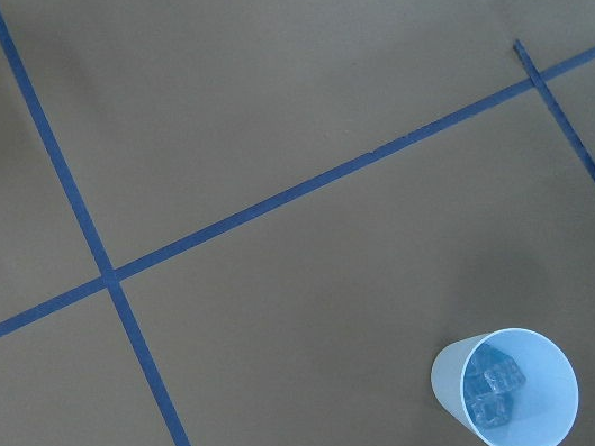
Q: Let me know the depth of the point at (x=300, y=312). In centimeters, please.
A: 41.1 centimeters
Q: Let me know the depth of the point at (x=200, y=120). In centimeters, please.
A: 43.2 centimeters
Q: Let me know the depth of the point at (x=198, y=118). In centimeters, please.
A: 43.2 centimeters
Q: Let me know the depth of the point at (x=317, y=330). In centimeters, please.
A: 40.9 centimeters
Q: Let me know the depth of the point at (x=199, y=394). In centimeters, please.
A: 39.2 centimeters
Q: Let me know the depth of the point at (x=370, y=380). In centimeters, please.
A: 40.6 centimeters
